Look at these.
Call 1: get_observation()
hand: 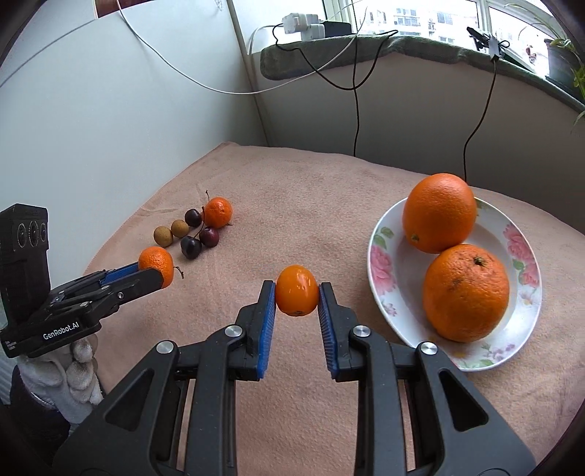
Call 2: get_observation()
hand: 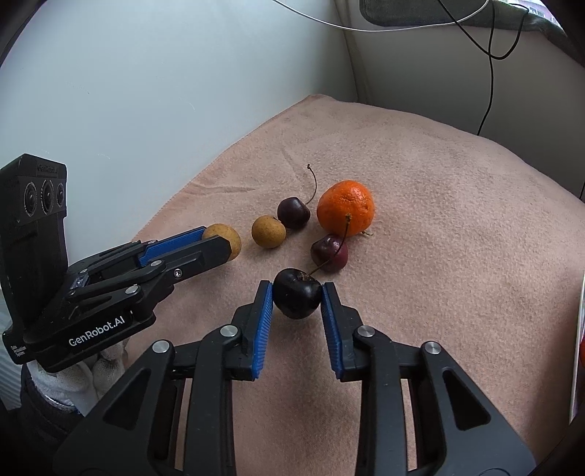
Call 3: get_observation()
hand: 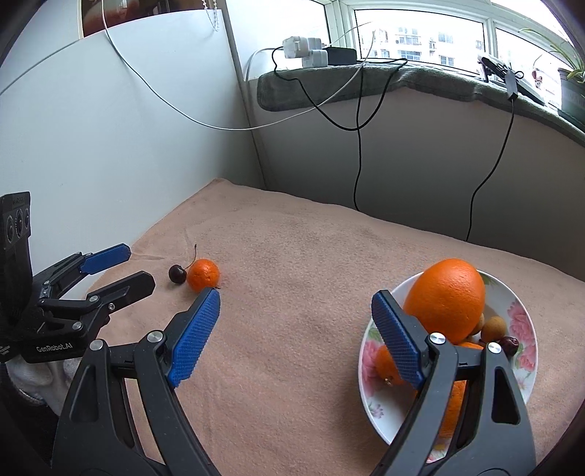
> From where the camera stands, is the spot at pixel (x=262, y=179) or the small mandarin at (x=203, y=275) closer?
Between the spot at pixel (x=262, y=179) and the small mandarin at (x=203, y=275), the lens is nearest to the small mandarin at (x=203, y=275).
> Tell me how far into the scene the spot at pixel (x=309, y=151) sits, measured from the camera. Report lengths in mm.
The spot at pixel (x=309, y=151) lies at roughly 446 mm from the camera.
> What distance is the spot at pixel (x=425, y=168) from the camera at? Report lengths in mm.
The distance from the camera to the spot at pixel (x=425, y=168) is 327 mm.
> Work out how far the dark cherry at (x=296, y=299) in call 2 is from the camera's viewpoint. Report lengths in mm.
The distance between the lens and the dark cherry at (x=296, y=299) in call 2 is 108 mm.
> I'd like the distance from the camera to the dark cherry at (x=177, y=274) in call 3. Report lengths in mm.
The camera depth at the dark cherry at (x=177, y=274) in call 3 is 256 mm.
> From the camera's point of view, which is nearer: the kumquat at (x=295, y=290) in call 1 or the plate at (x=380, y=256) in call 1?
Comparing how far the kumquat at (x=295, y=290) in call 1 and the plate at (x=380, y=256) in call 1 are from the camera, the nearer is the kumquat.
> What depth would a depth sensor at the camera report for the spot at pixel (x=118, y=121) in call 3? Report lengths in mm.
The distance between the lens and the spot at pixel (x=118, y=121) in call 3 is 242 mm.
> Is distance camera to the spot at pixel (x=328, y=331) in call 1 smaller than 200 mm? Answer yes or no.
yes
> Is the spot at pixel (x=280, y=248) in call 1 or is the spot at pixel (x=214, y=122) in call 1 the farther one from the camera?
Of the spot at pixel (x=280, y=248) in call 1 and the spot at pixel (x=214, y=122) in call 1, the camera is farther from the spot at pixel (x=214, y=122) in call 1.
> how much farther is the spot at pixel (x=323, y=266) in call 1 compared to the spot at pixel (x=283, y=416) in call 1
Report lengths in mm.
The range offset of the spot at pixel (x=323, y=266) in call 1 beyond the spot at pixel (x=283, y=416) in call 1 is 90 mm.
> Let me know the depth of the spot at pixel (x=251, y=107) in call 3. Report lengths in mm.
From the lens, the spot at pixel (x=251, y=107) in call 3 is about 452 mm away.
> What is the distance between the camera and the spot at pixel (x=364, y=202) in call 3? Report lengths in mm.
The estimated depth of the spot at pixel (x=364, y=202) in call 3 from the camera is 443 mm.
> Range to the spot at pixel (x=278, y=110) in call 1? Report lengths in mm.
The distance from the camera to the spot at pixel (x=278, y=110) in call 1 is 493 mm.
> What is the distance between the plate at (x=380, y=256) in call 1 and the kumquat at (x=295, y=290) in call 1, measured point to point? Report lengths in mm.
The distance from the plate at (x=380, y=256) in call 1 to the kumquat at (x=295, y=290) in call 1 is 95 mm.
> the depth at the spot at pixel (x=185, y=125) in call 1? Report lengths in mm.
The depth of the spot at pixel (x=185, y=125) in call 1 is 374 mm.
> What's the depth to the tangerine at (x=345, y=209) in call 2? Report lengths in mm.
Looking through the camera, the tangerine at (x=345, y=209) in call 2 is about 137 mm away.
